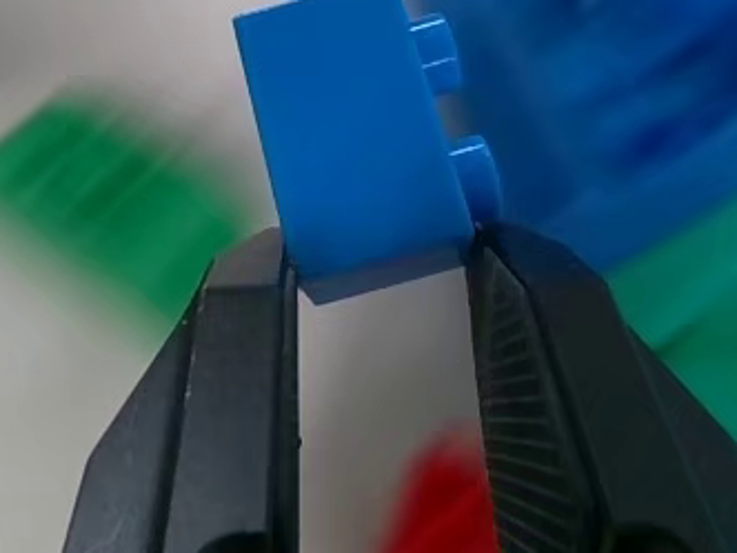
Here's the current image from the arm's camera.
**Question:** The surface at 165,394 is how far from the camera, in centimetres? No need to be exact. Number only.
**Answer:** 7

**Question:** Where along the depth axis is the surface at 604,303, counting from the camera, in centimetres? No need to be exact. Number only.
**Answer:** 8

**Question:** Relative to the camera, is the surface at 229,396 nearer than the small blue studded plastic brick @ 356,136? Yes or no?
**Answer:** yes

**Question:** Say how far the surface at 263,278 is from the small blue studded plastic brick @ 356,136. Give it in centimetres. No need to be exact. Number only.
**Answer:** 2

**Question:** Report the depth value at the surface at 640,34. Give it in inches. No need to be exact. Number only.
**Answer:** 9

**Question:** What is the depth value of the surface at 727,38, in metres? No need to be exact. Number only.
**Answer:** 0.25

